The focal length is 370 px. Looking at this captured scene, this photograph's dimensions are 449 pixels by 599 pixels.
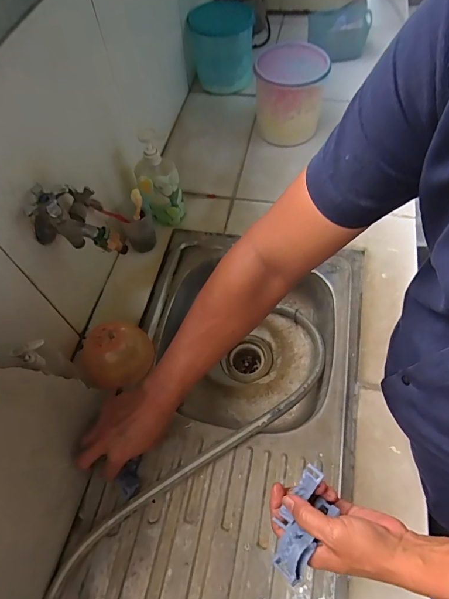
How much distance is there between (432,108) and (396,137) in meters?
0.032

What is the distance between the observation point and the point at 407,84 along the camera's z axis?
0.857 feet

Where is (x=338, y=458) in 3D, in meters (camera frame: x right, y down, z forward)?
(0.178, 0.250, 0.553)

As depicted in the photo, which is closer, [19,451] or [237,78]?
[19,451]

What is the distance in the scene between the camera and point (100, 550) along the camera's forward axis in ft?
1.650

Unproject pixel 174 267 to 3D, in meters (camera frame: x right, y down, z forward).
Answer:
(-0.103, -0.063, 0.773)

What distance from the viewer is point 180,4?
1.039m

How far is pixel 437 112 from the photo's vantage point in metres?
0.250

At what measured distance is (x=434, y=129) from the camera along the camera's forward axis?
10.14 inches

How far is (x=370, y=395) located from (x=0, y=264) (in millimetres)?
572

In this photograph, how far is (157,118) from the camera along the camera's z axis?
114.4 centimetres

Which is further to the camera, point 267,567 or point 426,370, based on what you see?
point 267,567

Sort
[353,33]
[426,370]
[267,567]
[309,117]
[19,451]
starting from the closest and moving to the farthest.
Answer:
[426,370] → [19,451] → [267,567] → [309,117] → [353,33]

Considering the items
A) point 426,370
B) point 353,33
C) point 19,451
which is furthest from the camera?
point 353,33

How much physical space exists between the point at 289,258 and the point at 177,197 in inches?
17.59

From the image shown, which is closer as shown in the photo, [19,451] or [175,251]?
[19,451]

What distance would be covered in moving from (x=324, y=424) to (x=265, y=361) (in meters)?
0.220

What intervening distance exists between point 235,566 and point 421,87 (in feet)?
1.881

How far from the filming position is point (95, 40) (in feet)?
2.368

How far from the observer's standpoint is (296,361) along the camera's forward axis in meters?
0.758

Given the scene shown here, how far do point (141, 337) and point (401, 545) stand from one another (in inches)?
18.86

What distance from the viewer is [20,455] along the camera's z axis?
17.10 inches

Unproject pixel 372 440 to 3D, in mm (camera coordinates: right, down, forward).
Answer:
(232, 221, 552)
